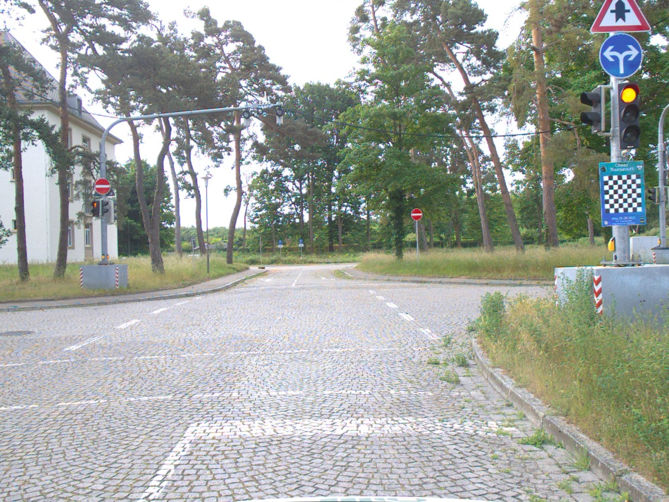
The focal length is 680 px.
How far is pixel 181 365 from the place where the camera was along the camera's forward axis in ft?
30.4

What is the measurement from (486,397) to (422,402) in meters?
0.72

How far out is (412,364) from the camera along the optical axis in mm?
8919

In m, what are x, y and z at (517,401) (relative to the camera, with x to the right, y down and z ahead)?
(1.81, 1.42, 6.68)

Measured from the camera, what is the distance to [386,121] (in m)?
36.4

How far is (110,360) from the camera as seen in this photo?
1002 cm

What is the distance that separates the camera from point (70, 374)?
9.08m

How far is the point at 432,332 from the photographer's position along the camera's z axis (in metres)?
12.1

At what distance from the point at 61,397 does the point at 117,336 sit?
540cm

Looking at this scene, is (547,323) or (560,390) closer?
(560,390)

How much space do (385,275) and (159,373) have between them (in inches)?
1145

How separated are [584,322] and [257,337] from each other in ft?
21.7

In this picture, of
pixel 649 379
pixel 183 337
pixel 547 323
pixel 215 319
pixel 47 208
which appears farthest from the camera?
pixel 47 208

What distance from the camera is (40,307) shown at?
21.2m

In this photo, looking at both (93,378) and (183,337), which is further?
(183,337)

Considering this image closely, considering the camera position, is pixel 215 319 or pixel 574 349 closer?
pixel 574 349

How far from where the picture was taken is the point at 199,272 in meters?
36.7

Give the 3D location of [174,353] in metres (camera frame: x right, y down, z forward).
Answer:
(-2.47, 1.51, 10.41)

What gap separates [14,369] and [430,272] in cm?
2562

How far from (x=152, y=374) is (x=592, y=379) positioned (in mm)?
5364

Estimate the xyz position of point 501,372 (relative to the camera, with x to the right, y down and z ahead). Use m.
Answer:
(1.90, 1.32, 7.71)

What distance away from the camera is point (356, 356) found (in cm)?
962

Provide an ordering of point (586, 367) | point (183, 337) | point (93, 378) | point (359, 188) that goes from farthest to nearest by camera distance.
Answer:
point (359, 188) > point (183, 337) > point (93, 378) > point (586, 367)
